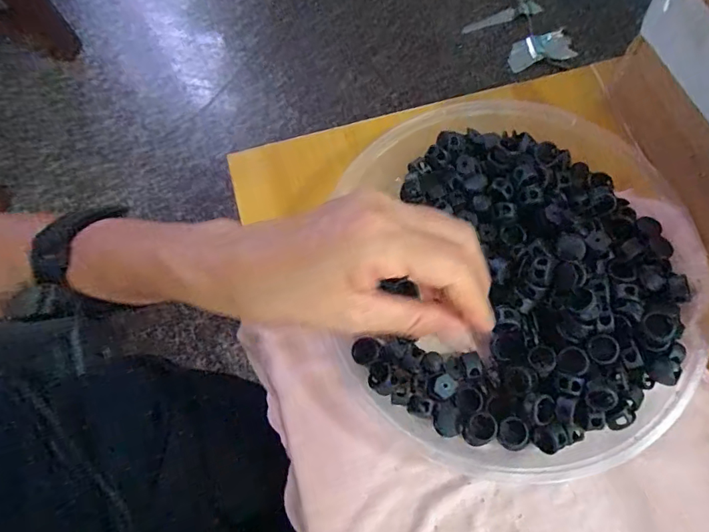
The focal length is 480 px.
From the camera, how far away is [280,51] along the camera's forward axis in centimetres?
110.9

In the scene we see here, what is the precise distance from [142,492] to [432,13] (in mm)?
1173

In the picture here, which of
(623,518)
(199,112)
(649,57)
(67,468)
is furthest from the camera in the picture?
(199,112)

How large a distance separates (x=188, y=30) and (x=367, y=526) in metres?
1.162

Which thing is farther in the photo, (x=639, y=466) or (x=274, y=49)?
(x=274, y=49)

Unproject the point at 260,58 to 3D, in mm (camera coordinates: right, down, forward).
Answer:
(-205, -464, 1101)

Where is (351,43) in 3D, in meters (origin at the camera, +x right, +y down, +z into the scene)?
(-0.004, -0.509, 1.104)

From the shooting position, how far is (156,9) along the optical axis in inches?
44.52

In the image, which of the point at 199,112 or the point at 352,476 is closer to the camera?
the point at 352,476

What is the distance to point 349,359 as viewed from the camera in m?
0.301

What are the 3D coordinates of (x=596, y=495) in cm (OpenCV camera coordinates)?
(14.1, 13.4, 26.4)

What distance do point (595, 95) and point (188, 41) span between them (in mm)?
1017

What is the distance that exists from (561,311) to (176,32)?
1.142 m

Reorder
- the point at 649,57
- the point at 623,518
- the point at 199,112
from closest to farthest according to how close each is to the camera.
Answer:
the point at 623,518 → the point at 649,57 → the point at 199,112

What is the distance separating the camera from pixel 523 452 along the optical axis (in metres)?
0.273

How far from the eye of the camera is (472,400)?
0.280 meters

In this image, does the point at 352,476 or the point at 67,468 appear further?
the point at 67,468

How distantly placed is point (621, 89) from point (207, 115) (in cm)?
87.1

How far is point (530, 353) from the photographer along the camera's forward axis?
0.279m

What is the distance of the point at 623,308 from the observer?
0.261 metres

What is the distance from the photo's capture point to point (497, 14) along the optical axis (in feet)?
3.504

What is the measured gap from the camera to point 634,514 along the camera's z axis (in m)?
0.259

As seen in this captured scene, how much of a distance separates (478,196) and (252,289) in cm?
17.0
